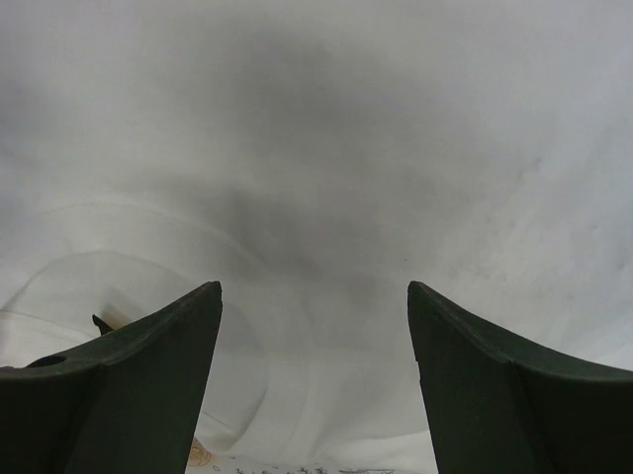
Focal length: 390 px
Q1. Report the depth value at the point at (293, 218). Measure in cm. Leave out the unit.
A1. 18.1

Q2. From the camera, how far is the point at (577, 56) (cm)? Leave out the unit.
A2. 14.9

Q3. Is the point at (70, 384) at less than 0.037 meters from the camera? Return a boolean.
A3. false

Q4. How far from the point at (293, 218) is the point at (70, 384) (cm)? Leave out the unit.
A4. 12.8

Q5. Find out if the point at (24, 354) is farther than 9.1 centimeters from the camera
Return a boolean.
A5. true

